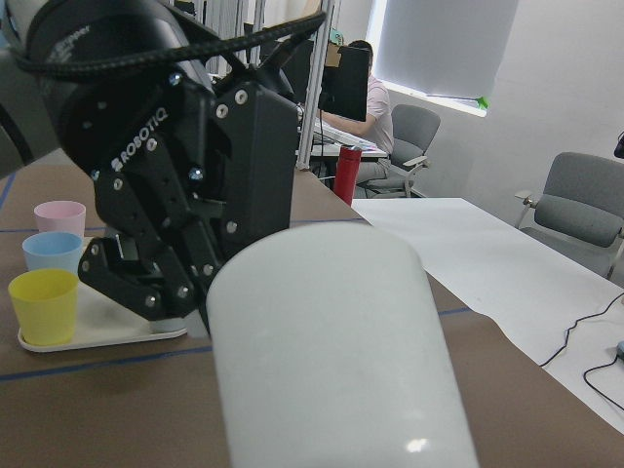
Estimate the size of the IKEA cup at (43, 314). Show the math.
True size ~ 9.8 cm
Edge pixels: (43, 269), (43, 345)
Size in the image = 345 - 269 = 76 px
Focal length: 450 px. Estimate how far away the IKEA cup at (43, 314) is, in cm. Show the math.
Depth = focal length * true size / size in the image = 450 * 9.8 / 76 = 58.0 cm
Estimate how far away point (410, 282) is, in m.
0.133
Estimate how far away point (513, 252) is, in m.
1.369
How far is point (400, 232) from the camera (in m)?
1.372
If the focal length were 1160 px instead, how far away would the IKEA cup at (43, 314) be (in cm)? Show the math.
Depth = focal length * true size / size in the image = 1160 * 9.8 / 76 = 149.6 cm
